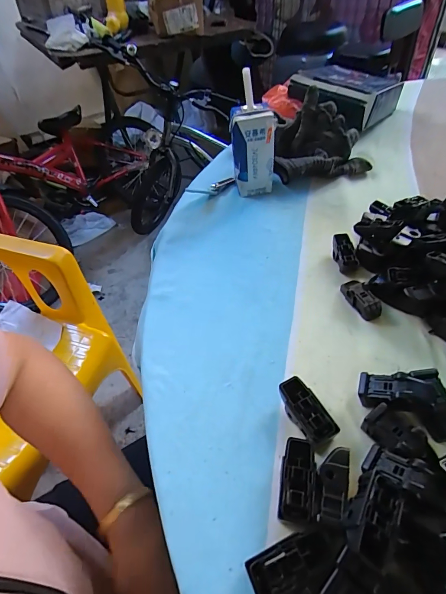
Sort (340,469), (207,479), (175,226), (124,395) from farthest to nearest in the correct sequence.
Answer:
(124,395) > (175,226) > (207,479) > (340,469)

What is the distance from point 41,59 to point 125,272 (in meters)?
1.729

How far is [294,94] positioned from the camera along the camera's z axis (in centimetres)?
55.4

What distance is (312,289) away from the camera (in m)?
0.344

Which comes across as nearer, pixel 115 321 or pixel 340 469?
pixel 340 469

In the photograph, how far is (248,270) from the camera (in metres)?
0.374

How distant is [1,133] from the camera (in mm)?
2033

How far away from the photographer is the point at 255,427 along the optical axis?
0.850 ft

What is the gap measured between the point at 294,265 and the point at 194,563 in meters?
0.277

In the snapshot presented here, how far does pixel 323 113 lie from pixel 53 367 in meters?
0.466

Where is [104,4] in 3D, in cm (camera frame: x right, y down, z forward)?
(-54.8, -135.3, 156.7)

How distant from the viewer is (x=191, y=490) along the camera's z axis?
0.232 m

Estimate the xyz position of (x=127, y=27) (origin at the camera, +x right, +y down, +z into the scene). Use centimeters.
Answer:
(-42.0, -118.9, 149.2)

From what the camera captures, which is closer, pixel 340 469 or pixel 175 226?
pixel 340 469

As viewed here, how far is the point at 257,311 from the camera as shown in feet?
1.107

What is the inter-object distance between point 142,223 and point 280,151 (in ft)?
4.631

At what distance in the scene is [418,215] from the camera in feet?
1.126

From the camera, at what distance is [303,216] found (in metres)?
0.429

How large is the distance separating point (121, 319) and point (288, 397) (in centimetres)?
125.7

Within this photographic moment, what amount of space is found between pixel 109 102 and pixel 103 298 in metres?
1.156

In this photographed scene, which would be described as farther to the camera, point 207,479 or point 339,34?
point 339,34

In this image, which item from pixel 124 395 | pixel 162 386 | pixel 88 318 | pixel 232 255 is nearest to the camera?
pixel 162 386

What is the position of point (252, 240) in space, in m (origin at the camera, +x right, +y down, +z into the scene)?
(0.035, -0.068, 0.402)
